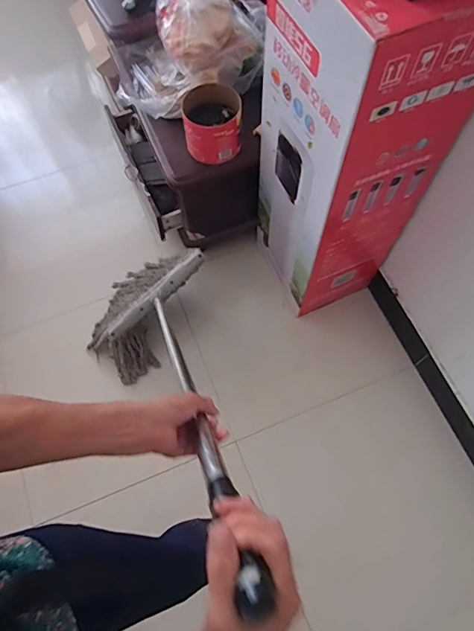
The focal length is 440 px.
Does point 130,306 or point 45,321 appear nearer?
point 130,306

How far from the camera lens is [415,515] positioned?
1312 millimetres

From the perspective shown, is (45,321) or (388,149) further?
(45,321)

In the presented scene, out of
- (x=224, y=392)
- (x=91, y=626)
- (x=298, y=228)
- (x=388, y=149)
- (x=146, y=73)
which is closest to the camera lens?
(x=91, y=626)

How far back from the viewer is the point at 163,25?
3.629ft

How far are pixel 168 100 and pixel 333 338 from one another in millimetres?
874

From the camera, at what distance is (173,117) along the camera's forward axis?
4.125 feet

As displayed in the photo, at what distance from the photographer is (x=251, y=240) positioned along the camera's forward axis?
60.79 inches

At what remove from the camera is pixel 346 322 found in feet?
4.782

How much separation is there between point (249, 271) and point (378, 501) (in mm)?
859

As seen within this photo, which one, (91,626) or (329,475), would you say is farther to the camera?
(329,475)

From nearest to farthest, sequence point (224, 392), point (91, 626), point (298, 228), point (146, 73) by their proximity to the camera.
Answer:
point (91, 626) → point (298, 228) → point (146, 73) → point (224, 392)

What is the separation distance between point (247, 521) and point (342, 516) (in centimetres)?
112.7

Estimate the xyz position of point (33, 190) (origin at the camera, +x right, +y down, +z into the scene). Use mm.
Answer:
(-890, -547, 1920)

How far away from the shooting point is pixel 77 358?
1.628m

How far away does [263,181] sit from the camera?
1.258 meters

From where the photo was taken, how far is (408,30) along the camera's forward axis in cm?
58.8

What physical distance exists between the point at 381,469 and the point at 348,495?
5.17 inches

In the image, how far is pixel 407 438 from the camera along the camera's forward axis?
4.457 ft

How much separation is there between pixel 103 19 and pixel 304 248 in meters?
1.594

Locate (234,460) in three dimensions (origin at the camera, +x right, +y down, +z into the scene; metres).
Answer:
(-0.008, 0.448, 1.347)

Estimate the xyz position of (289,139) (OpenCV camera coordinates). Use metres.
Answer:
(0.119, -0.399, 0.993)

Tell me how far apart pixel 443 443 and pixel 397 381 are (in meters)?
0.223
